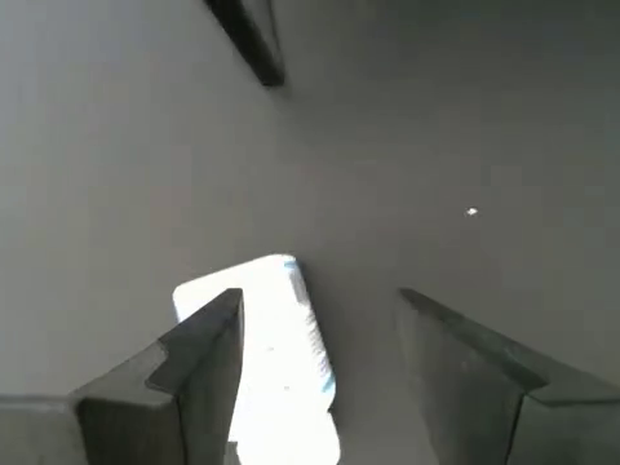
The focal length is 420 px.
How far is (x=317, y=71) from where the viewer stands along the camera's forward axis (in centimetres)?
19.6

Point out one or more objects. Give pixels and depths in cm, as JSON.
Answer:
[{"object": "white medicine bottle", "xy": [273, 355], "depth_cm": 13.2}]

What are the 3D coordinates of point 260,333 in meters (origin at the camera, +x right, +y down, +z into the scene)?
(-0.016, 0.032, 0.131)

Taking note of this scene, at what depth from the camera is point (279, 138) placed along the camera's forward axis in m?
0.197

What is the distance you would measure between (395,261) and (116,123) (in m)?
0.158

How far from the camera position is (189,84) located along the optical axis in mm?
206

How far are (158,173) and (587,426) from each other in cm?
19.8

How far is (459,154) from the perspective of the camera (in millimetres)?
184

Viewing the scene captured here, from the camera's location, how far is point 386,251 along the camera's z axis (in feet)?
0.614

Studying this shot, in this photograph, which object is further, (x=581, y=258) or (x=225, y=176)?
(x=225, y=176)

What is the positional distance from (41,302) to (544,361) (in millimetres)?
233

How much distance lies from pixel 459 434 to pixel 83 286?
19.8cm

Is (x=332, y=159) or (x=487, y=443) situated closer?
(x=487, y=443)

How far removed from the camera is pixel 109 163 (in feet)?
0.695

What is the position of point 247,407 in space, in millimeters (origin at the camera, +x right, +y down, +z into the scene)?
(-21, 57, 134)

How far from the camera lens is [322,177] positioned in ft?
0.635

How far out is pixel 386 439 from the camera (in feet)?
0.597

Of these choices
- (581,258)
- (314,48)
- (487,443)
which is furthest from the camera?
(314,48)
